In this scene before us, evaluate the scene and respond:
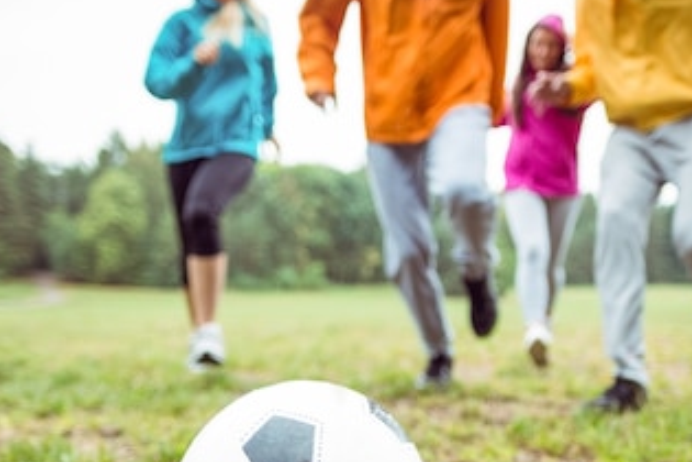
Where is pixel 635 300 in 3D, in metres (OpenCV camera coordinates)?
(1.65, 0.40, 3.56)

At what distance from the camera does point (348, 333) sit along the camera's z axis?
10.3m

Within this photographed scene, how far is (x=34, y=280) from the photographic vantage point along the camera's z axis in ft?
176

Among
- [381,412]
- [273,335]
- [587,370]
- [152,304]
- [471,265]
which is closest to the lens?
[381,412]

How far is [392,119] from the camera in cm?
396

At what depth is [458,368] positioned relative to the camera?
18.0 feet

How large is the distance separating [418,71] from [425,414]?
6.50ft

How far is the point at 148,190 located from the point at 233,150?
5283cm

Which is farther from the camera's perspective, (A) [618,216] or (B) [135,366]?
(B) [135,366]

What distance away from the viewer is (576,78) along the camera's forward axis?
12.6ft

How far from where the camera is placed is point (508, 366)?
5.54 meters

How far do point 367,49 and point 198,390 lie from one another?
7.98 ft

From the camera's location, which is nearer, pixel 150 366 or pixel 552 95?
pixel 552 95

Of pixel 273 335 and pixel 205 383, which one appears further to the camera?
pixel 273 335

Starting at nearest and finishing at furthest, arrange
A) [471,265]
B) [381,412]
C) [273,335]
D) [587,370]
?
[381,412], [471,265], [587,370], [273,335]

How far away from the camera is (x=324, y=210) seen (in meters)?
51.1

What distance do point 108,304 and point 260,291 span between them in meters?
13.7

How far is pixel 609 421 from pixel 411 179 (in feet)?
6.14

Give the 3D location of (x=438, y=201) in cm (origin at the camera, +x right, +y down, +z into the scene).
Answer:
(57, -17, 397)

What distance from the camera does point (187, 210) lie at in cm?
463

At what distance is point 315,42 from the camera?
4172mm

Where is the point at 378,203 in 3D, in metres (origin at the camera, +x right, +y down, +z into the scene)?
(0.22, -0.16, 4.10)

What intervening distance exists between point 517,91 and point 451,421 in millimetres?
2928
